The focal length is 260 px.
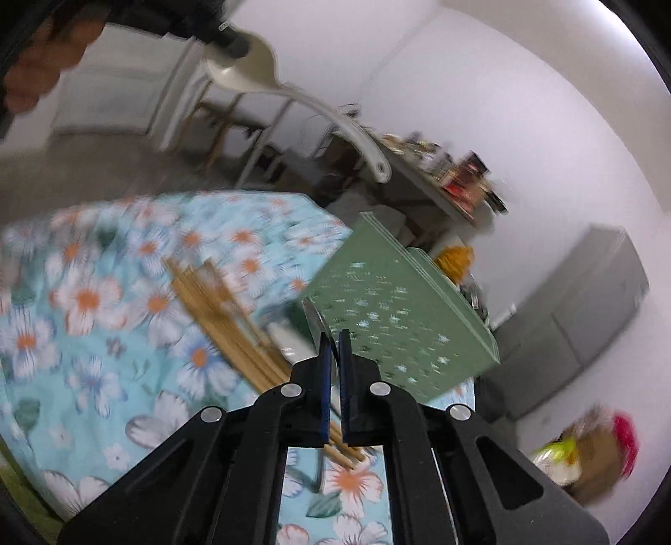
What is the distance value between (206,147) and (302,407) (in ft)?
6.53

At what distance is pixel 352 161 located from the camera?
199.3cm

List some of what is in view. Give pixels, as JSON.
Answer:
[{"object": "light-blue floral cloth", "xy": [97, 335]}, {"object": "shiny metal spoon", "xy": [315, 319]}]

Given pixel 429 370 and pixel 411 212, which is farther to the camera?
pixel 411 212

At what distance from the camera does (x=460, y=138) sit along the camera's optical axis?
184.4cm

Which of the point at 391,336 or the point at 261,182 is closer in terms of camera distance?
the point at 391,336

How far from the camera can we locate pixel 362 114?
86.73 inches

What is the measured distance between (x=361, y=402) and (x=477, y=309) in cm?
209.5

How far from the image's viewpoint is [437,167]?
1.28 metres

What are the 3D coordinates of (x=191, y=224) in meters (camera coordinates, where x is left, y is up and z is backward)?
(0.194, 0.073, -0.314)

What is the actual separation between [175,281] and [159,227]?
0.09 metres

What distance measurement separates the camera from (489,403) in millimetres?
1148

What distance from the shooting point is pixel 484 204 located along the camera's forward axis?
188.8cm

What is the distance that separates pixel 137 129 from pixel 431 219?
2267 mm

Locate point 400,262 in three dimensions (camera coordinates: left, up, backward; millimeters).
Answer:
(-62, 14, -229)

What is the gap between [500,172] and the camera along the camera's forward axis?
175.2cm

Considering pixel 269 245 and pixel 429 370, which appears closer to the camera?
pixel 429 370

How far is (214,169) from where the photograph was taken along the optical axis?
59.44 inches
